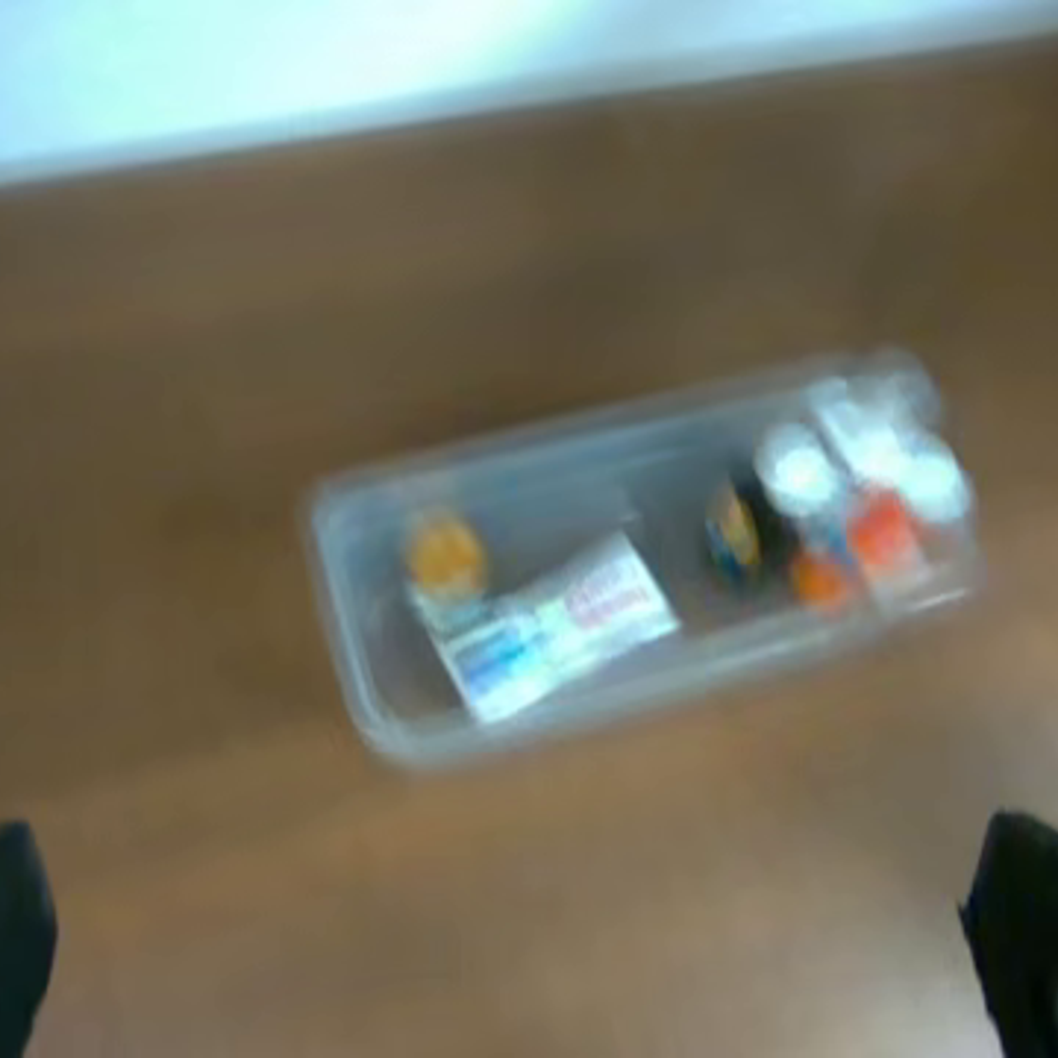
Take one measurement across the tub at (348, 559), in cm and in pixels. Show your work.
True span ≈ 34.8 cm
Edge pixels: (330, 636), (961, 468)
Span in the image = √((961 - 330)² + (636 - 468)²) = 653 px
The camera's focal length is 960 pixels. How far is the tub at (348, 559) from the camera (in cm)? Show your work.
Depth = focal length × true span / span in the image = 960 × 34.8 / 653 = 51.2 cm
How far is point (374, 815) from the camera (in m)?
0.49
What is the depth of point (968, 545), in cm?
59.7
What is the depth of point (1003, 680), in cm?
55.8
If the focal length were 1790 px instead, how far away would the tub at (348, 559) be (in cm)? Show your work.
Depth = focal length × true span / span in the image = 1790 × 34.8 / 653 = 95.4 cm
